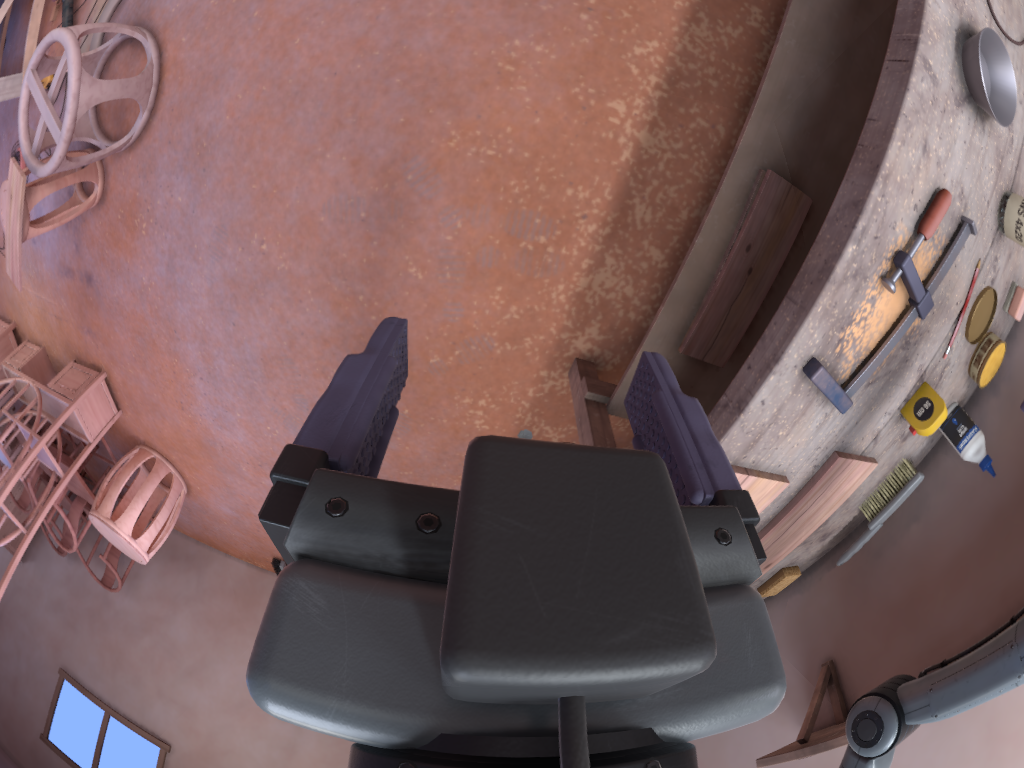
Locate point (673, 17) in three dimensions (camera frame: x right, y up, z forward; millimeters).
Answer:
(419, 951, 621)

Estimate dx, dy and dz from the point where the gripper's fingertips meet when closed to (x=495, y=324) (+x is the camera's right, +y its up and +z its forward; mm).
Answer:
(-56, 176, 1037)

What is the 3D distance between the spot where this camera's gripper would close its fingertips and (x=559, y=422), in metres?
1.293

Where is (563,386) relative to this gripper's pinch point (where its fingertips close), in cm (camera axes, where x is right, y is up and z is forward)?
(17.3, -1.7, 117.4)

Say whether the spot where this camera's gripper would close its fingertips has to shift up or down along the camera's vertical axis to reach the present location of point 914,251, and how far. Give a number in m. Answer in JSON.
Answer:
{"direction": "up", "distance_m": 0.140}

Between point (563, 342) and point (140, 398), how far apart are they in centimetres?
222.6

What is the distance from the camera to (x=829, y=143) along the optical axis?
1.919ft

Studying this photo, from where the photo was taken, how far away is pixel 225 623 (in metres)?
2.002

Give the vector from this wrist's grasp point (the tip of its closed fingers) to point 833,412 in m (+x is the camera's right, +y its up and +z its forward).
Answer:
(0.438, -0.048, 0.247)

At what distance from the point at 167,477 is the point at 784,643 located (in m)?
3.294

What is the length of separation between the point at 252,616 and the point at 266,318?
253.1 cm

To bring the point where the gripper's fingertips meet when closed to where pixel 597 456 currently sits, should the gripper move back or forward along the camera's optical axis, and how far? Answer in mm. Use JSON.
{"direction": "back", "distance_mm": 103}

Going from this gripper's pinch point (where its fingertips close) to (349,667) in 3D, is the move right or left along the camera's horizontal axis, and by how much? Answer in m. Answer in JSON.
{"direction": "left", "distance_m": 0.028}

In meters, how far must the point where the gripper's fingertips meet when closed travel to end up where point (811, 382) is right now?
0.423

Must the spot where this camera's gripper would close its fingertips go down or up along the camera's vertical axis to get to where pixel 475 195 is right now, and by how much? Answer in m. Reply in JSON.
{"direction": "up", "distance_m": 0.499}

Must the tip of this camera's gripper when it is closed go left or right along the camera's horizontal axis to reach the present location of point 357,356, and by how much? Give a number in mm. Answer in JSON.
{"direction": "left", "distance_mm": 55}

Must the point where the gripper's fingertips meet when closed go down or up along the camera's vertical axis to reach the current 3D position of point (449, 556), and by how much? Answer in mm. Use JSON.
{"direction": "down", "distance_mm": 38}

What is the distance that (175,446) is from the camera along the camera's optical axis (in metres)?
1.643

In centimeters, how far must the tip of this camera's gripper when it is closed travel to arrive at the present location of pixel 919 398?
67.7

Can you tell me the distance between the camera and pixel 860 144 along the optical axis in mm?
242
